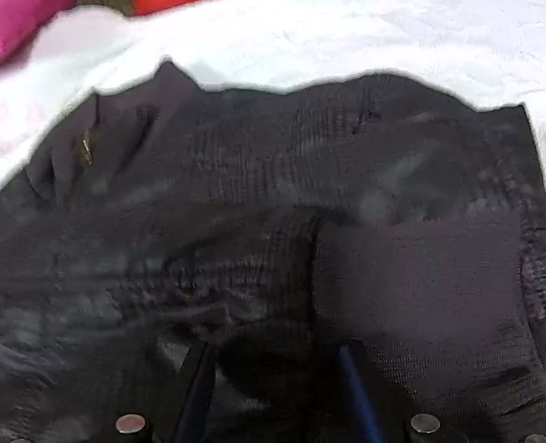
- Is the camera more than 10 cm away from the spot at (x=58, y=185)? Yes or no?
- Yes
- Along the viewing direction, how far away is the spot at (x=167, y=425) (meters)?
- 0.07 m
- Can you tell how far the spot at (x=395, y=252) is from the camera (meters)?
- 0.14 m
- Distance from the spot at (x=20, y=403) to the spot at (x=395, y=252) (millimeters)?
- 167 mm
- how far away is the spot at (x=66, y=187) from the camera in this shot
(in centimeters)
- 25 cm
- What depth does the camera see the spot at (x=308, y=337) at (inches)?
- 5 in
